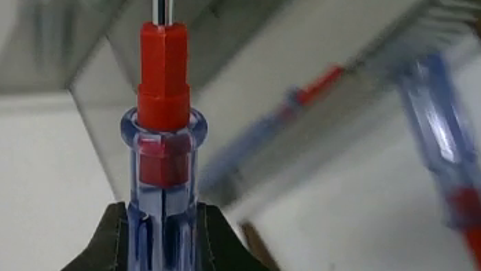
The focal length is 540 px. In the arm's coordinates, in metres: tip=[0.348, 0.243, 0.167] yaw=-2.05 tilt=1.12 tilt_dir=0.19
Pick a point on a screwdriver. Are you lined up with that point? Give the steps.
Screwdriver: at (161, 259)
Going straight down, the gripper lands at: (448, 165)
Error right in the image ≈ 0.011 m (as if seen from straight overhead; perspective puts the point's pixel left of the landing spot)
Error up in the image ≈ -0.008 m
Image right, in the arm's axes = (cos(yaw), sin(yaw)) = (cos(-2.05), sin(-2.05)) = (-0.461, -0.887)
Image up, in the arm's axes = (-sin(yaw), cos(yaw)) = (0.887, -0.461)
Move = error right × image right + error up × image up = 0.011 × (-0.461, -0.887) + (-0.008) × (0.887, -0.461) = (-0.012, -0.006) m
Target = tip + move = (0.348, 0.243) + (-0.012, -0.006) = (0.336, 0.237) m
Distance to move = √((-0.012)² + (-0.006)²) = 0.013 m
Lined up (within 0.02 m)? 0.013 < 0.02, so yes
